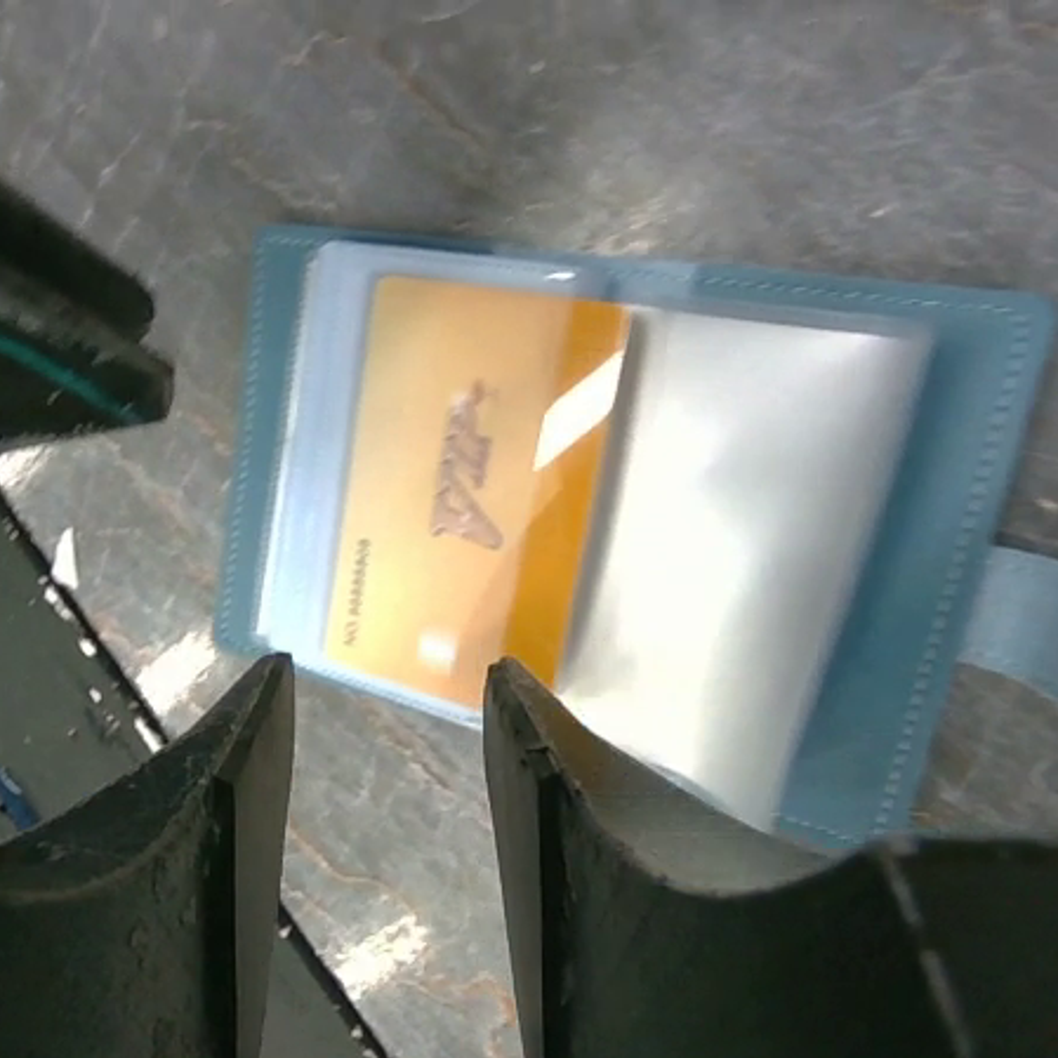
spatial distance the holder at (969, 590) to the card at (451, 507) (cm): 9.8
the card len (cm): 8.5
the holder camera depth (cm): 16.6
